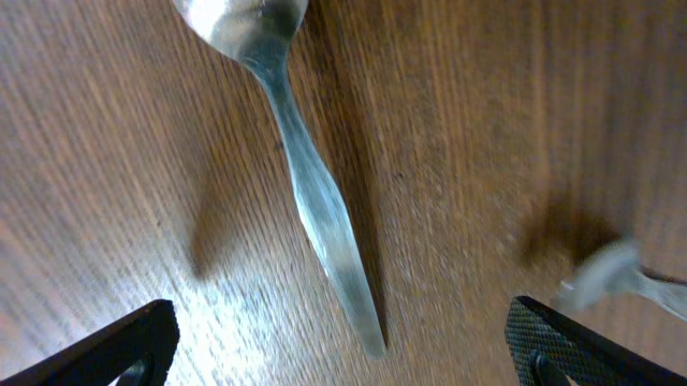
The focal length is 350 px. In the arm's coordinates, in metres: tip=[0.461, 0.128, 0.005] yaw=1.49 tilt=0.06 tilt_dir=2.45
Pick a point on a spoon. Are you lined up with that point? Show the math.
Spoon: at (247, 27)
Spot straight below the gripper: (340, 289)
Offset right in the picture ≈ -0.020 m
Offset up in the picture ≈ 0.072 m
Picture right, in the arm's axes = (cos(yaw), sin(yaw)) = (cos(1.49), sin(1.49)) = (0.081, 0.997)
Picture up, in the arm's axes = (-sin(yaw), cos(yaw)) = (-0.997, 0.081)
Move = offset right · picture right + offset up · picture up = -0.020 · (0.081, 0.997) + 0.072 · (-0.997, 0.081) = (-0.073, -0.014) m
New position = tip + move = (0.461, 0.128) + (-0.073, -0.014) = (0.388, 0.114) m
Length of the move = √((-0.073)² + (-0.014)²) = 0.074 m
Lined up (within 0.02 m)? 0.074 ≥ 0.02, so no
